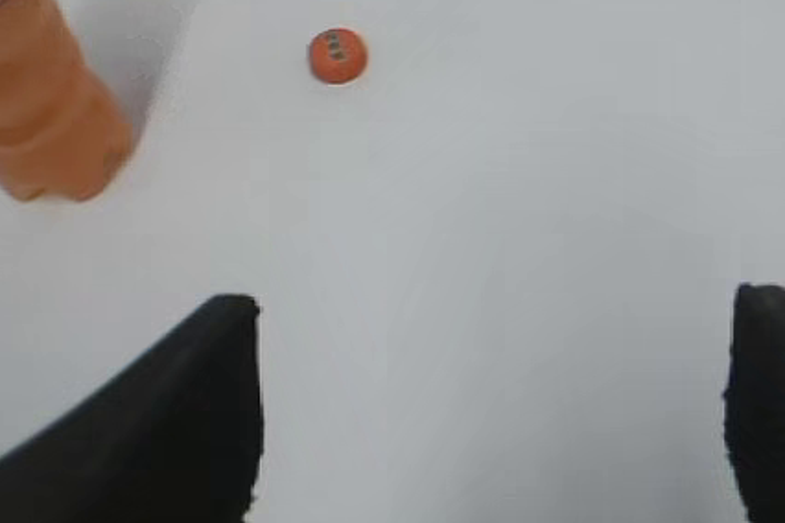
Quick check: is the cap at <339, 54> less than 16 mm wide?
Nope.
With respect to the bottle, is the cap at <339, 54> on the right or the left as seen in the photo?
right
